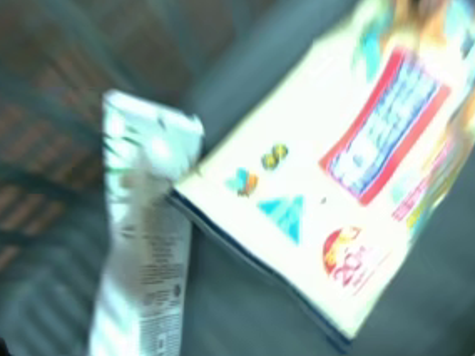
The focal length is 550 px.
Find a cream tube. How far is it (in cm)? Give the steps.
Pixel: (154, 134)
Endpoints: (101, 282), (183, 289)
Span in the image = √((183 − 101)² + (289 − 282)²) = 82 px
Physical span ≈ 4.6 cm
Distance = focal length × physical span ÷ span in the image = 550 × 4.6 ÷ 82 = 30.9 cm
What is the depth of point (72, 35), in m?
0.222
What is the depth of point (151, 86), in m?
0.295
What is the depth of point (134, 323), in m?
0.274
